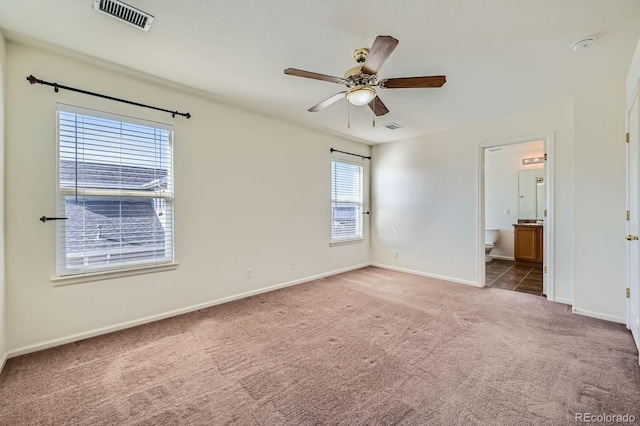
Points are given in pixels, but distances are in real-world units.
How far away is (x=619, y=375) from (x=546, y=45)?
8.30 ft

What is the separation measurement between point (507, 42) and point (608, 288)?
9.22 ft

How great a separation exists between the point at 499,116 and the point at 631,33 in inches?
72.4

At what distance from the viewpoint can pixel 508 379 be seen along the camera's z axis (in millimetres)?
1899

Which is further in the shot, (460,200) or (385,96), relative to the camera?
(460,200)

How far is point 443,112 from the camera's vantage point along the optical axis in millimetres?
3662

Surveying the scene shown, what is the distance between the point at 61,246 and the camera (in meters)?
2.39

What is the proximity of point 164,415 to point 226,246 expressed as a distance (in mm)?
2039

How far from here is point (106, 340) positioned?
97.3 inches

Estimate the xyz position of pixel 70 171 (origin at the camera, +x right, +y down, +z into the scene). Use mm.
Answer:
(-2228, -371, 2418)

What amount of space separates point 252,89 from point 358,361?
9.49ft

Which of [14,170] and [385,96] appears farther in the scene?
[385,96]

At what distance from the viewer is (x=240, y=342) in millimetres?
2447

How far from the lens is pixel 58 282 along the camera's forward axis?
237 cm

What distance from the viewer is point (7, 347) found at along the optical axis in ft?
7.13

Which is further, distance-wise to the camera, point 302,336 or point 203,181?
point 203,181

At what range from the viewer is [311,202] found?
449 cm

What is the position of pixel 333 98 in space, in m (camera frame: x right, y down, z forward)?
(0.13, -1.06, 2.51)

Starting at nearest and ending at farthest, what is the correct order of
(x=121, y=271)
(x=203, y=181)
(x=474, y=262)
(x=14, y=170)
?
1. (x=14, y=170)
2. (x=121, y=271)
3. (x=203, y=181)
4. (x=474, y=262)

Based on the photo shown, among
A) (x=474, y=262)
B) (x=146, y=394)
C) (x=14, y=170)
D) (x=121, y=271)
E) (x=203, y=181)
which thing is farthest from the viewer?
(x=474, y=262)

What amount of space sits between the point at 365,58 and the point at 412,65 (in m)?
0.63

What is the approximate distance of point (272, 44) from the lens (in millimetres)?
2186

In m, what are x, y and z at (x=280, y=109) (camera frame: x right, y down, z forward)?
(-0.53, -1.38, 3.61)
